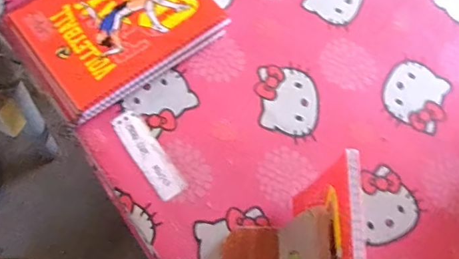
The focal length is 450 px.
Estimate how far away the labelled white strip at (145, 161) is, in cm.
48.6
